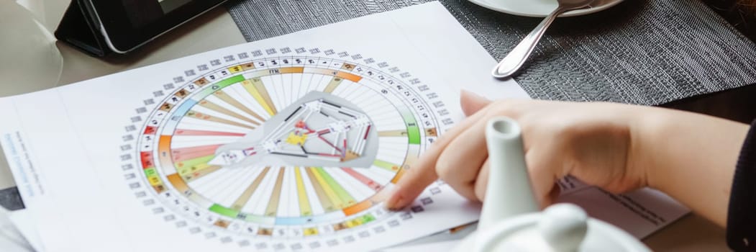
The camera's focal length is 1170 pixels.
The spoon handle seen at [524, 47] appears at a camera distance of 74 cm.
